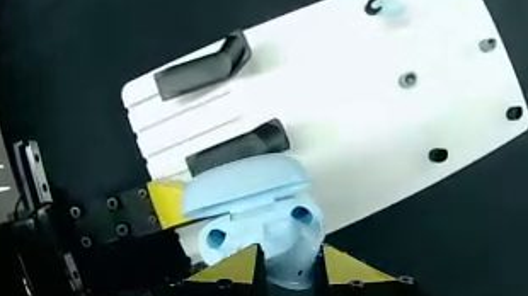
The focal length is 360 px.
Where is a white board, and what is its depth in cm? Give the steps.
Position in the image: (327, 67)
Endpoints: (285, 15), (372, 211)
Size in the image = √((372 − 285)² + (211 − 15)²) = 214 px
Physical size ≈ 15.7 cm
Depth = focal length × physical size / size in the image = 360 × 15.7 / 214 = 26.4 cm
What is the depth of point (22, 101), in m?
0.26
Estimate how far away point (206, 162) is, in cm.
22.3
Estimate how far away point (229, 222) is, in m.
0.11
